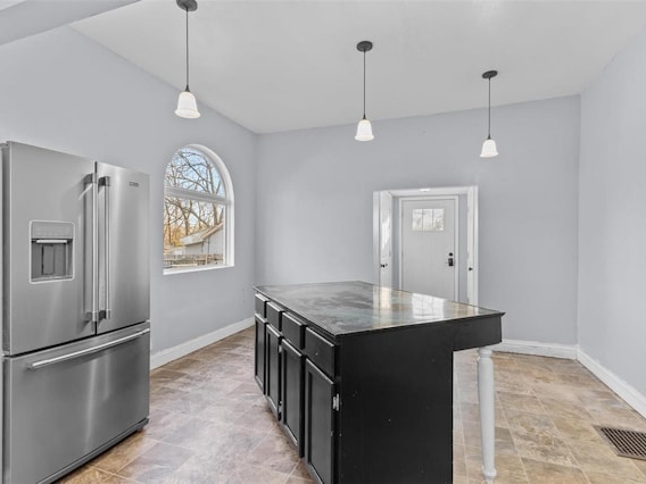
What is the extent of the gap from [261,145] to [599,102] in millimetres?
4189

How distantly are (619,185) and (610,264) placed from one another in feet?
2.36

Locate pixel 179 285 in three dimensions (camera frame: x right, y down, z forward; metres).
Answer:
(-1.59, 0.48, 3.86)

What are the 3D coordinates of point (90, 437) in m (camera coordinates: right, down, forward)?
(-1.34, 1.13, 2.03)

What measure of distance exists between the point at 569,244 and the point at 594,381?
146 cm

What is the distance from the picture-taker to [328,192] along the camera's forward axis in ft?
16.5

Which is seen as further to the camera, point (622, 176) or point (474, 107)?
point (474, 107)

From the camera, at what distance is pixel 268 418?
8.36 feet

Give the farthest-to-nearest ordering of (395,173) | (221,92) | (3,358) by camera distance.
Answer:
(395,173), (221,92), (3,358)

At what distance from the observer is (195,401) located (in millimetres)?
2819

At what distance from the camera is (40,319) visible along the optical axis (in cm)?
180

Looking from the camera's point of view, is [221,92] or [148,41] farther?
[221,92]

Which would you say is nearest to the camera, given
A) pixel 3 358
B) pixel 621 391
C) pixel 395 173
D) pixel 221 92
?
pixel 3 358

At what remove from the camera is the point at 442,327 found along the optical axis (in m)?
1.68

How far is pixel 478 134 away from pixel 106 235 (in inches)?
162

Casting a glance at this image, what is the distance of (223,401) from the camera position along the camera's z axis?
2.82 meters

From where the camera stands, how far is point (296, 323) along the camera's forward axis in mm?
1946

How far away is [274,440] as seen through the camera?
228 cm

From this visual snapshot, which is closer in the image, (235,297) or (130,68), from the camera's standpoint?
(130,68)

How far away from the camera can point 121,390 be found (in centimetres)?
222

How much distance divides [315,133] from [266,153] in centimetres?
84

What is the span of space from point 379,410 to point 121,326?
5.54 feet

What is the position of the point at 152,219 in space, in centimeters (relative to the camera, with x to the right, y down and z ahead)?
(-173, -23, 357)
